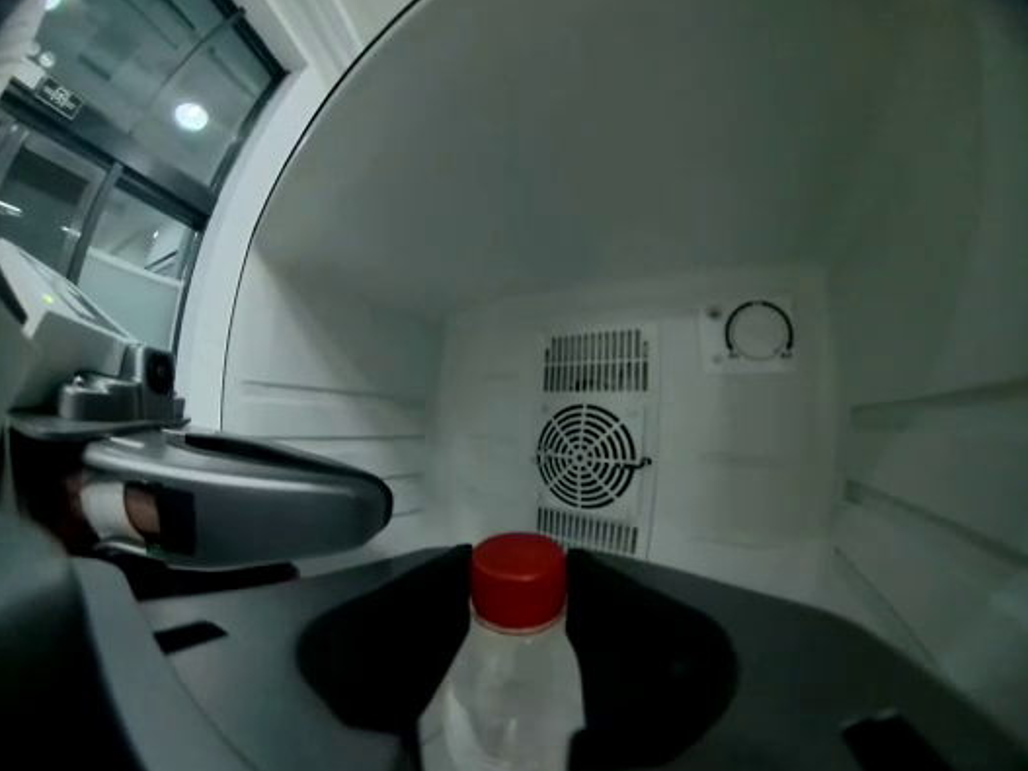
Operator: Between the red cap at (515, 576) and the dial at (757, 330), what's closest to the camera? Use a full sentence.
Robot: In the comparison between the red cap at (515, 576) and the dial at (757, 330), the closer to the camera is the red cap.
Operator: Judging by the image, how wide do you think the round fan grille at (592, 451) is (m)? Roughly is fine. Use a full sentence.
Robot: Edge to edge, the round fan grille at (592, 451) spans 0.08 meters.
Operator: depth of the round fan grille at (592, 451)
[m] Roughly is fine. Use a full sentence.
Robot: The image puts the round fan grille at (592, 451) at a depth of 0.21 meters.
